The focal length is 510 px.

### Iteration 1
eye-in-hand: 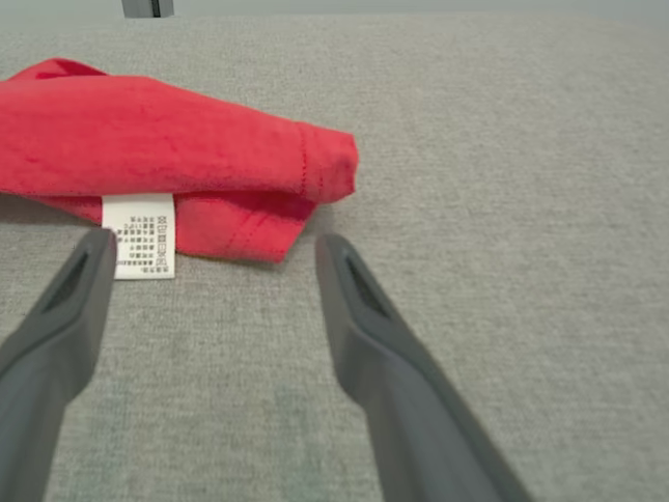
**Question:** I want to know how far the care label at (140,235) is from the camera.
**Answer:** 163 mm

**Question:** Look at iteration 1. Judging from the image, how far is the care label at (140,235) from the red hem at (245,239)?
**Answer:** 36 mm


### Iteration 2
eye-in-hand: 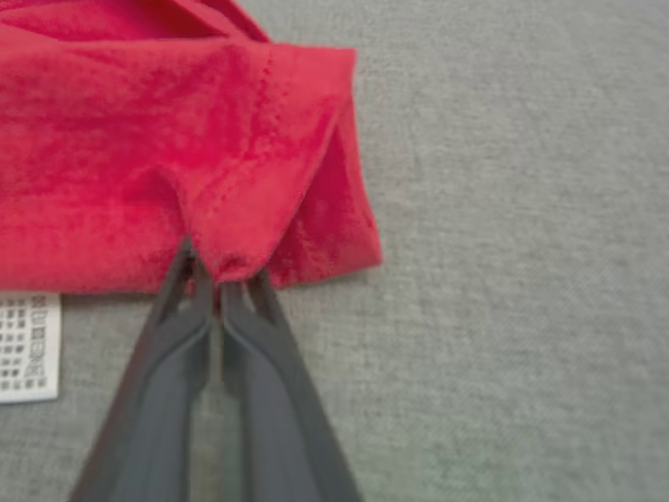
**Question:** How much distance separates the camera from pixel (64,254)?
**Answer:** 94 mm

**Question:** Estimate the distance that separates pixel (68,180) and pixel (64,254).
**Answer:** 15 mm

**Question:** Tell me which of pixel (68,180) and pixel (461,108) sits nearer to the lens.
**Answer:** pixel (68,180)

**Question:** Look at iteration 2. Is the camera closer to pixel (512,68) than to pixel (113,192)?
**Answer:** no

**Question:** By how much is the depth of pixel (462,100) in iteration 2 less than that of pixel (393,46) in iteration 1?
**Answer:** 146 mm

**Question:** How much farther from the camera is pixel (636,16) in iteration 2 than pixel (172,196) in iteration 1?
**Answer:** 51 mm

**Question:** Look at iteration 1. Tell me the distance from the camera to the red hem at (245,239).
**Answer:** 163 mm

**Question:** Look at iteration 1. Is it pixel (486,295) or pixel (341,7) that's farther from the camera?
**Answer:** pixel (341,7)

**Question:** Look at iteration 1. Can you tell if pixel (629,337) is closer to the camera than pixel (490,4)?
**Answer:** yes

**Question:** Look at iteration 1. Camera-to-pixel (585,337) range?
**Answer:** 174 mm

